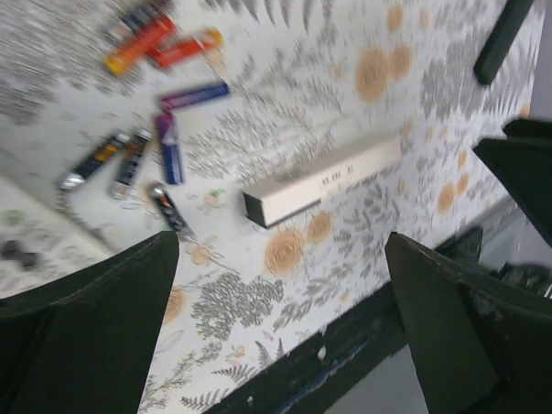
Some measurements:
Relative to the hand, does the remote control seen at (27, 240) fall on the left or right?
left
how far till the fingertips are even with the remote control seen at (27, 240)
approx. 0.4 inches
